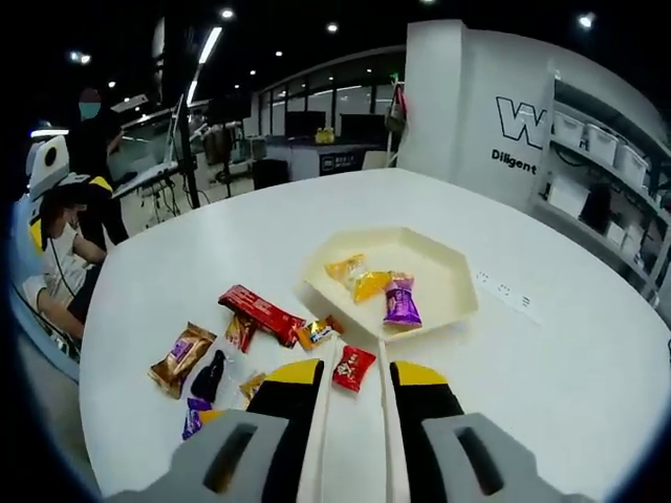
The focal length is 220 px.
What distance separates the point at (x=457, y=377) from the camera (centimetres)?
17
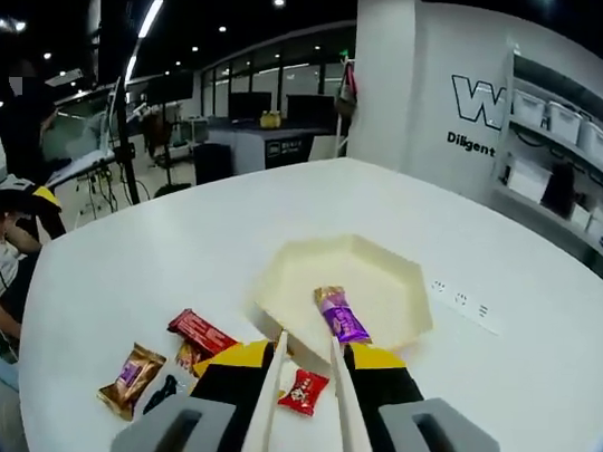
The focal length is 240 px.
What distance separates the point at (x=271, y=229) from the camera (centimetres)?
43
